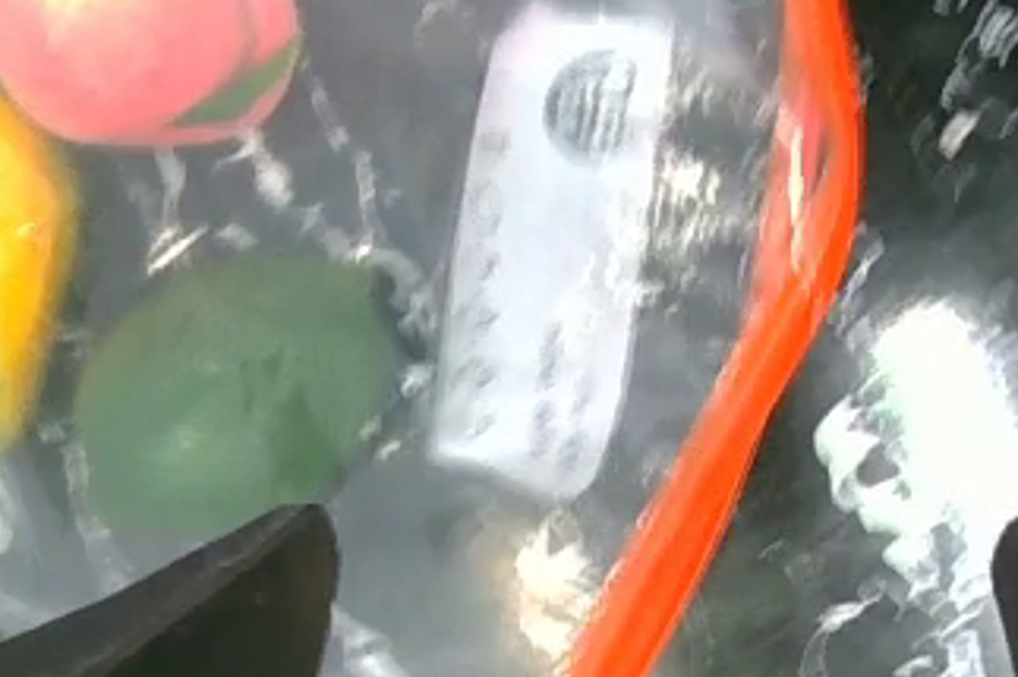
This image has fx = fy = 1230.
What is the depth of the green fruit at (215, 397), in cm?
38.0
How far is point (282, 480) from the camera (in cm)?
36.3
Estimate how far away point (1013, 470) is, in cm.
34.7
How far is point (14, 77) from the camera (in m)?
0.300
